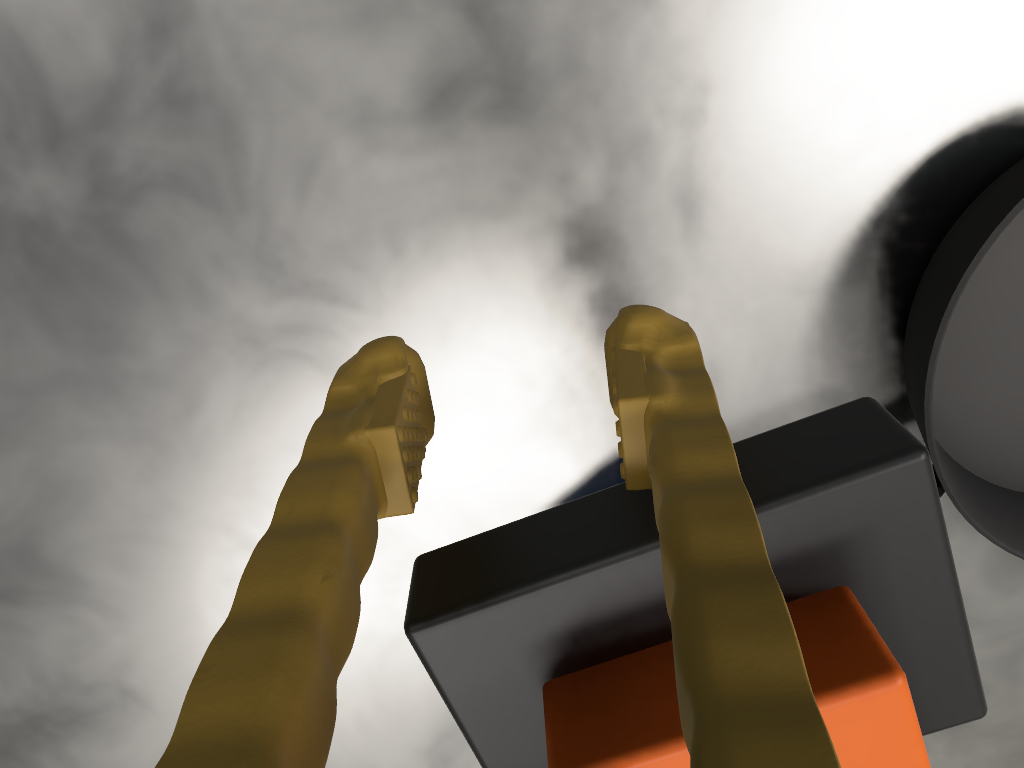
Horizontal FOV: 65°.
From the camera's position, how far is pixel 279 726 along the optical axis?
0.082 meters

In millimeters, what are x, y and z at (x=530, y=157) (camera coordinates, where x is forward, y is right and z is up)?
(305, 7, 86)

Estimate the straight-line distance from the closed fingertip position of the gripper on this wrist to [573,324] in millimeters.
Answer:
161

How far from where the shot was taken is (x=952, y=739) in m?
0.424

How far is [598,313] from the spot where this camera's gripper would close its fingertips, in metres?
0.162

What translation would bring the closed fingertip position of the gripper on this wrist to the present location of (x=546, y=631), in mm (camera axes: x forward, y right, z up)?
(-38, 5, -42)

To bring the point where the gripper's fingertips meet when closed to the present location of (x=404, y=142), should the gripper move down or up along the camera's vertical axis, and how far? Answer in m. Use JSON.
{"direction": "up", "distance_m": 0.090}

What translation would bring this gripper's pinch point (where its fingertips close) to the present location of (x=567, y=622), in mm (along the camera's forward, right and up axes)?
(-38, 8, -41)

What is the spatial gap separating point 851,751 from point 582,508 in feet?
0.184

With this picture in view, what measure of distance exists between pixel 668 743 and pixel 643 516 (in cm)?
3.5

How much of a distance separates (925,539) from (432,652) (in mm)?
83

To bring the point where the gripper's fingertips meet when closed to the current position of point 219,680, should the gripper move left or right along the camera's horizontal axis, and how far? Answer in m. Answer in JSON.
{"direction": "left", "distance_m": 0.033}

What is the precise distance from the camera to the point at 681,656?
8.3 centimetres

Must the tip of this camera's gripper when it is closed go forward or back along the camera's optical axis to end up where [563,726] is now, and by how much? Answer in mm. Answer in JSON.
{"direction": "back", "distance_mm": 44}

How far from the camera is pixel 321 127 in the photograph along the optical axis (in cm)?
29.9

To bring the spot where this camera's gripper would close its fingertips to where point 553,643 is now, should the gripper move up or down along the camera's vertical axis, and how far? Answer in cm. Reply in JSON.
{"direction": "down", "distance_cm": 4.5}

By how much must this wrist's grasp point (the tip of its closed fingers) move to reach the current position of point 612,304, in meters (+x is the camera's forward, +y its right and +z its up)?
(0.154, 0.040, 0.032)

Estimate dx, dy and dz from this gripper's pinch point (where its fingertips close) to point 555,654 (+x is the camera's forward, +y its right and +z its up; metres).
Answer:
(-0.036, 0.006, -0.047)

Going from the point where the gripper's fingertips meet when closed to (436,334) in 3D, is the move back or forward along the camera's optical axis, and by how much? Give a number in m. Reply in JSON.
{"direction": "forward", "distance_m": 0.158}

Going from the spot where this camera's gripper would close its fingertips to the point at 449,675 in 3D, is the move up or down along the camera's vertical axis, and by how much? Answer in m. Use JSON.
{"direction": "down", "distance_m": 0.051}
